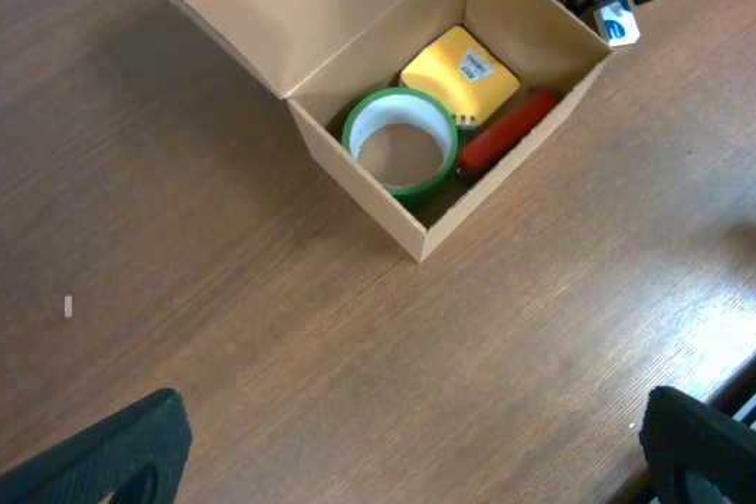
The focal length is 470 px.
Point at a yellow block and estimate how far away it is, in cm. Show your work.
Location: (454, 71)
Endpoints: (425, 47), (492, 114)
Apparent span = √((492 − 425)² + (114 − 47)²) = 95 px
Real span ≈ 8.1 cm
Depth = focal length × real span / apparent span = 470 × 8.1 / 95 = 40.1 cm
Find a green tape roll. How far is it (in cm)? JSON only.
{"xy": [396, 105], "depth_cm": 38.7}
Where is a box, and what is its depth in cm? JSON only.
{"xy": [326, 41], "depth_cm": 32.7}
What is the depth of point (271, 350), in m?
0.38
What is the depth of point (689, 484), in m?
0.08
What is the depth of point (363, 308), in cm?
38.5
